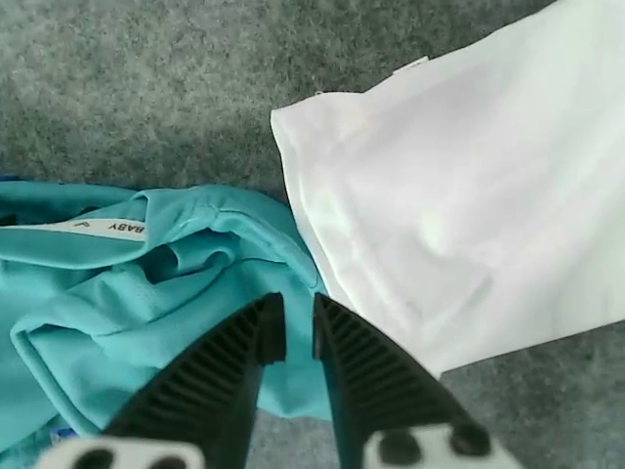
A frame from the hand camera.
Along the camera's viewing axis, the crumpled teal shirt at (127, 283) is 14.3 cm out.
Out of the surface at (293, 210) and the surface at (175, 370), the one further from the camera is the surface at (293, 210).
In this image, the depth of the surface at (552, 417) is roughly 21.7 cm.
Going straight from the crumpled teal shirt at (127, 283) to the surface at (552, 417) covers 20.6 cm.
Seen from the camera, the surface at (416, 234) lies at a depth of 17.7 cm.
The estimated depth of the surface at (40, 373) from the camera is 14.8 cm.
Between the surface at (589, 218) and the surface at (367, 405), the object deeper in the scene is the surface at (589, 218).
